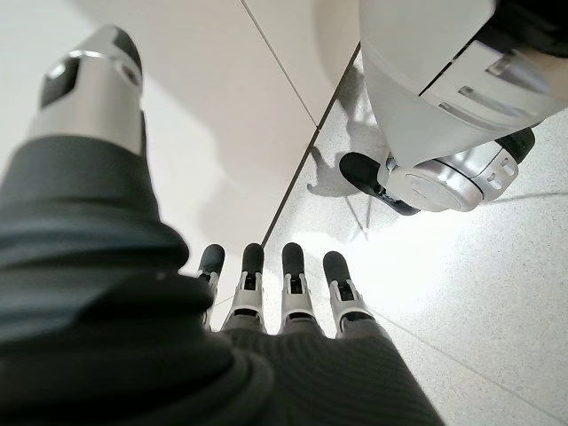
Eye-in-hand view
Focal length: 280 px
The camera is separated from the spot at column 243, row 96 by 34.0 cm.
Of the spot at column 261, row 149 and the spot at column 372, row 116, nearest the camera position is the spot at column 261, row 149.
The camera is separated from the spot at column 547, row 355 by 52.8 cm.
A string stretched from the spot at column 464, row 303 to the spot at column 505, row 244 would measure 14.0 cm.
